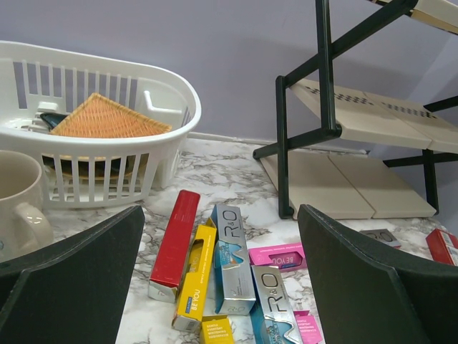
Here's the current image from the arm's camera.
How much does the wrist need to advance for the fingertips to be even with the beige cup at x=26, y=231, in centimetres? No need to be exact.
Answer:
8 cm.
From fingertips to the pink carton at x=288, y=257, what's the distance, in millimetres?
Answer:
376 mm.
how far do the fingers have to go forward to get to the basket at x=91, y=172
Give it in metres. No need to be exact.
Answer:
0.19 m.
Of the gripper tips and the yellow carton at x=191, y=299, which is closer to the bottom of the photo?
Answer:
The yellow carton at x=191, y=299.
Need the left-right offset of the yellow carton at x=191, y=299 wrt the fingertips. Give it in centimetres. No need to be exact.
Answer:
5 cm left.
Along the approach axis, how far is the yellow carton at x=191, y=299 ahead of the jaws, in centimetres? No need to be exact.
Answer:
3 cm.
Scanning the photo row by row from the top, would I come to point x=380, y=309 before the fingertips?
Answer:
No.
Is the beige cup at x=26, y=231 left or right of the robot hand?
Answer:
Left.
